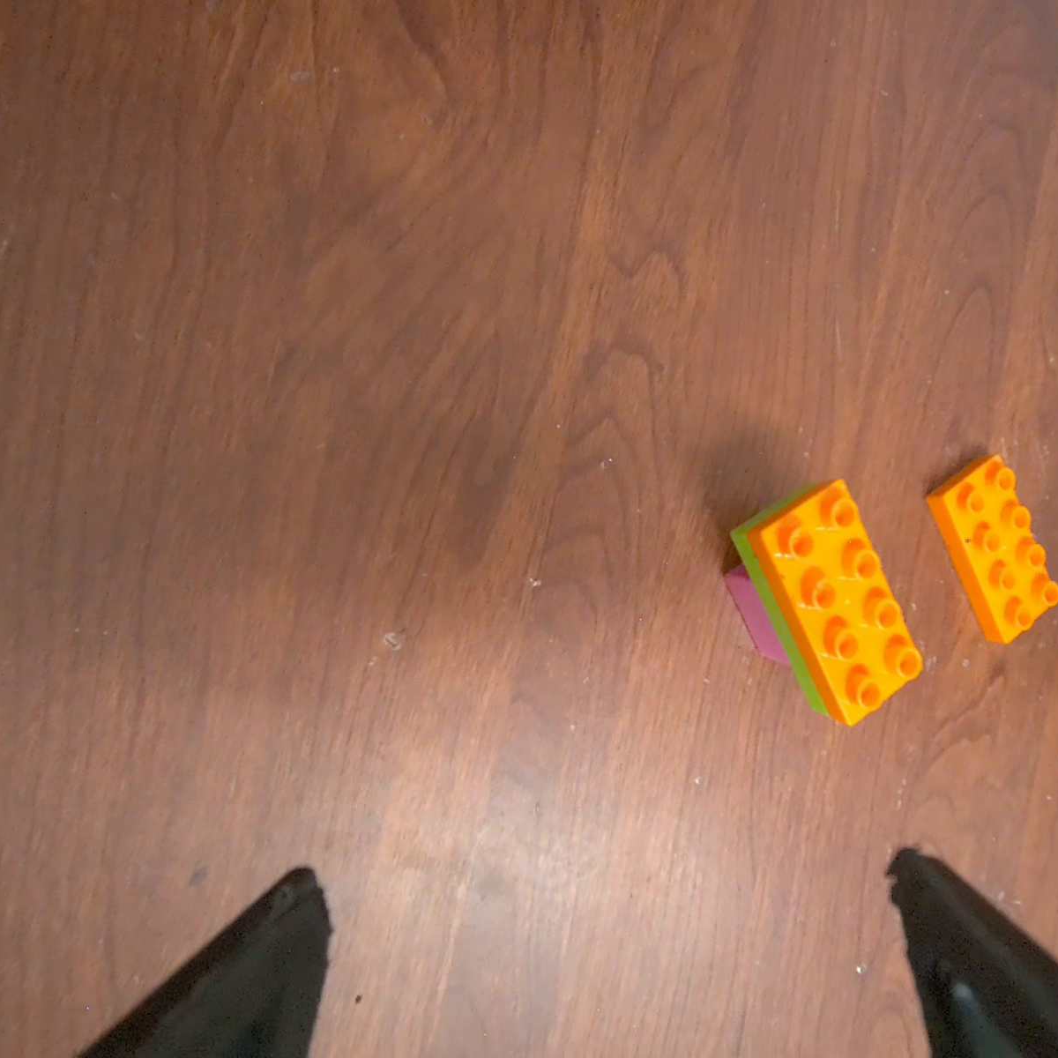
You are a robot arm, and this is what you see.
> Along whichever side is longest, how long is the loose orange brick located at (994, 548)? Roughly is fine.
~0.06 metres
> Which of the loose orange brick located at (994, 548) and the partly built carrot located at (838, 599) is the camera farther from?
the loose orange brick
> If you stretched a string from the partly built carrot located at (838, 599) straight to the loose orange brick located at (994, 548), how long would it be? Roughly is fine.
~0.09 metres
